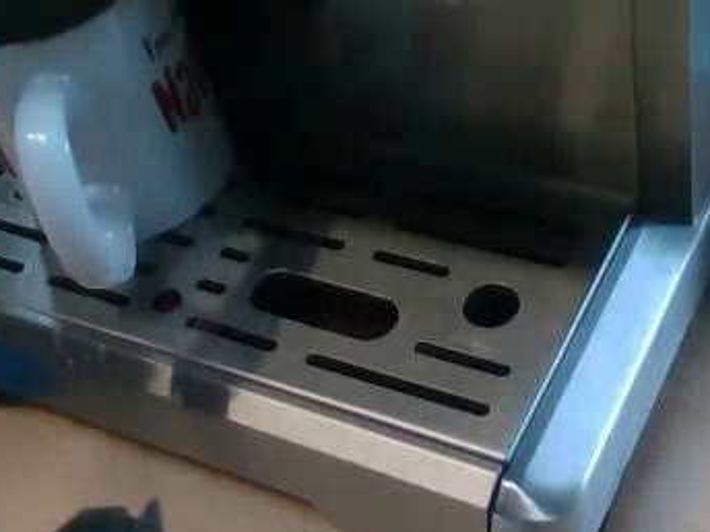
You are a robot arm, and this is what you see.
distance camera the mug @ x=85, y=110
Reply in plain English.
Somewhere near 42.1 centimeters.
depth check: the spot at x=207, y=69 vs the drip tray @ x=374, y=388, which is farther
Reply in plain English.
The spot at x=207, y=69 is farther.
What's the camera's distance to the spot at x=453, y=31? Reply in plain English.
About 41.5 centimeters.
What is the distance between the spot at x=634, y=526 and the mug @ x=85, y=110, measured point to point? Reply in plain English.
Estimated: 22.8 centimeters.
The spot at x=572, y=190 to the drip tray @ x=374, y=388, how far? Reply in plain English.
Just about 10.3 centimeters.
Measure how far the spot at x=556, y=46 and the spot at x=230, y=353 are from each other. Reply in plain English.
Somewhere around 14.9 centimeters.
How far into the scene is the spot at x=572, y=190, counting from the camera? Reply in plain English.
Roughly 44.3 centimeters.
